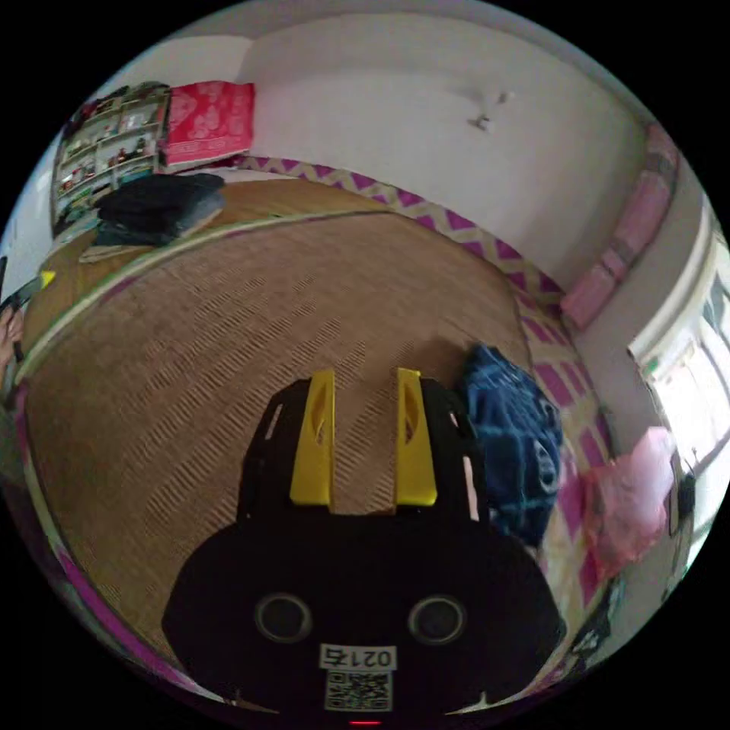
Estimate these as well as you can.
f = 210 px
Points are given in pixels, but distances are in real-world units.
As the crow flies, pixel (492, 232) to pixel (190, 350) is 1907 millimeters.
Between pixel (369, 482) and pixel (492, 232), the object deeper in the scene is pixel (492, 232).
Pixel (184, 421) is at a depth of 224 millimeters.
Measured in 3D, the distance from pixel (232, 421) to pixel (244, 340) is 146 millimeters.
